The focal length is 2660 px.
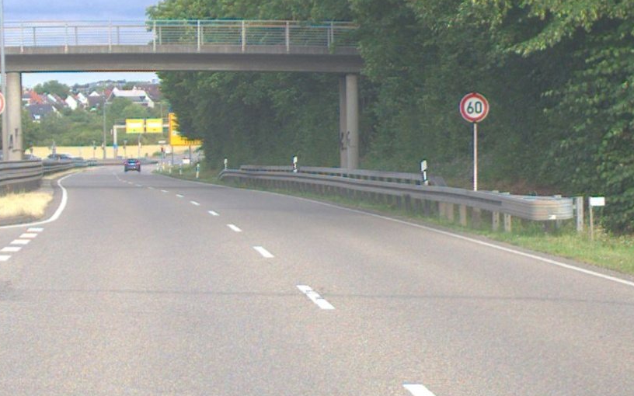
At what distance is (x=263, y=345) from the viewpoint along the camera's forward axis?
66.1 ft

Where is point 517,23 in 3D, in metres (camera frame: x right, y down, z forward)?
(3.59, -3.09, 47.84)

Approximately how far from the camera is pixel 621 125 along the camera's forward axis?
1937 inches

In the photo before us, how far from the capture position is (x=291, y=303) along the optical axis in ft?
83.8

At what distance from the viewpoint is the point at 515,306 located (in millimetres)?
25482

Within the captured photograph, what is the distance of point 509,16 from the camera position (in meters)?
48.6

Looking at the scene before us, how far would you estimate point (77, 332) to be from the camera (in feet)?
70.3

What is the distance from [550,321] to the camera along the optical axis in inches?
905

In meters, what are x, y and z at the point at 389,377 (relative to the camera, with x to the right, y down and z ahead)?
(0.47, 1.17, 17.50)

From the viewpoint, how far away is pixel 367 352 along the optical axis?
64.1 feet

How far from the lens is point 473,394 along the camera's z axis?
16.4 meters

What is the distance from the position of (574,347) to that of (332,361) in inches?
91.6

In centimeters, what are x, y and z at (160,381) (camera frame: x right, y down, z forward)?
(-100, 117, 1697)
